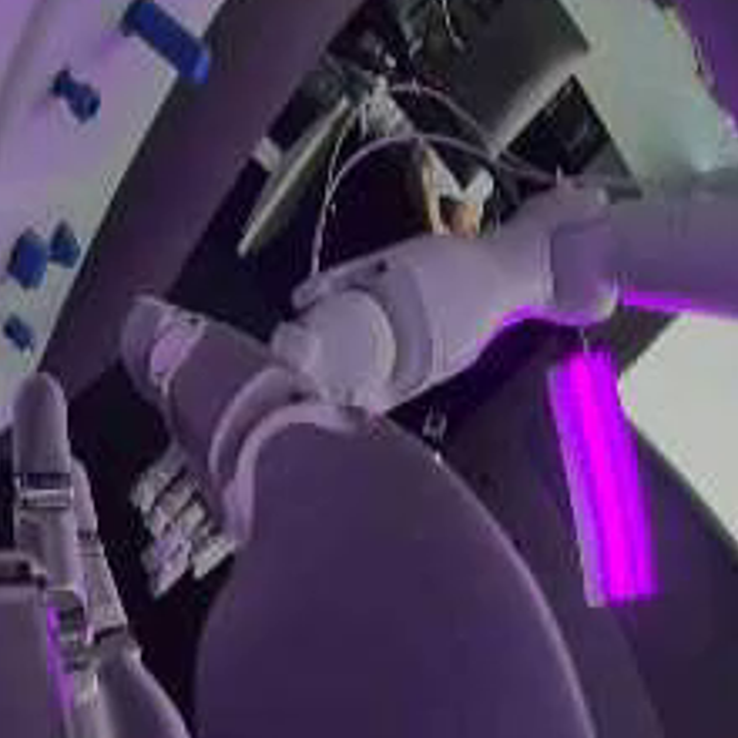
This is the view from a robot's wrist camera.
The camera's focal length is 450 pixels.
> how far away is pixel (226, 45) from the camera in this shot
325 mm, roughly.
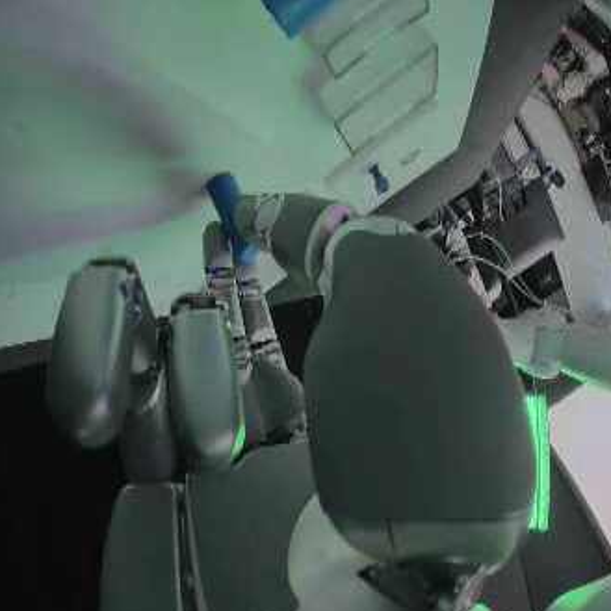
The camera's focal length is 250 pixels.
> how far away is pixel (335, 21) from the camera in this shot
82 mm, roughly.
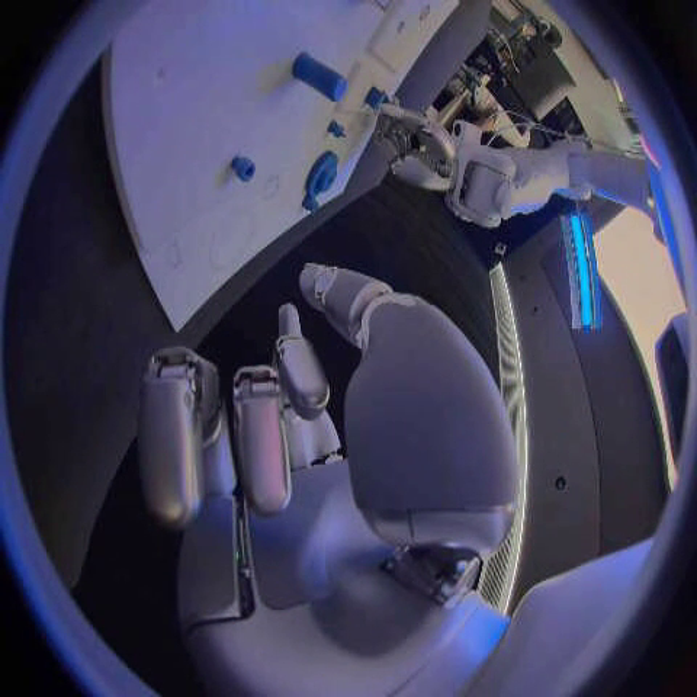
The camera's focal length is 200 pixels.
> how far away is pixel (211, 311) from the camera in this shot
244 mm, roughly.
